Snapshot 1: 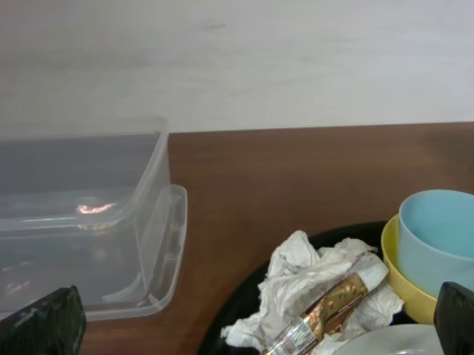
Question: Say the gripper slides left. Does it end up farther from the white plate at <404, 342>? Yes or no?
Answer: yes

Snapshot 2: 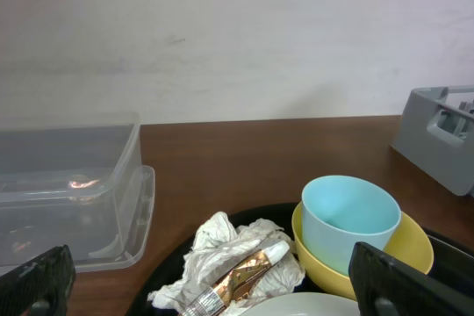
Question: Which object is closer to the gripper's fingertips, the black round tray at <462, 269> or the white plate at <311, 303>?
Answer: the white plate

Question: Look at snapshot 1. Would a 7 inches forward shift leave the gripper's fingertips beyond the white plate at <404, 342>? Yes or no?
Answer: yes

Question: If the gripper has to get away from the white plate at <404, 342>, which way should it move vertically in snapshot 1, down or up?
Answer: up

